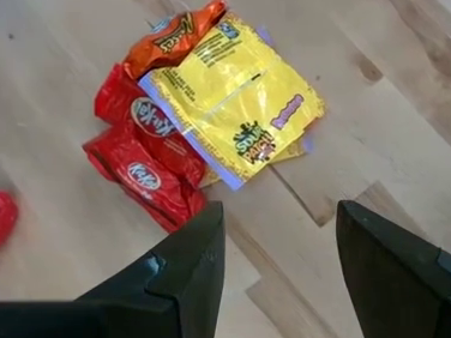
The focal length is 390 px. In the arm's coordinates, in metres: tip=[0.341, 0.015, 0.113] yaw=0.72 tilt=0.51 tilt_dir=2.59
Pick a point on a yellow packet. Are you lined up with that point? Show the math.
Yellow packet: at (232, 98)
Spot straight below the gripper: (306, 214)
Offset right in the image ≈ -0.038 m
Offset up in the image ≈ 0.063 m
Image right, in the arm's axes = (cos(yaw), sin(yaw)) = (cos(0.72), sin(0.72)) = (0.752, 0.659)
Image up, in the arm's axes = (-sin(yaw), cos(yaw)) = (-0.659, 0.752)
Move = offset right × image right + offset up × image up = -0.038 × (0.752, 0.659) + 0.063 × (-0.659, 0.752) = (-0.070, 0.022) m
Target = tip + move = (0.341, 0.015) + (-0.070, 0.022) = (0.271, 0.037) m
Length of the move = √((-0.070)² + 0.022²) = 0.073 m
Lined up (within 0.02 m)? 0.073 ≥ 0.02, so no
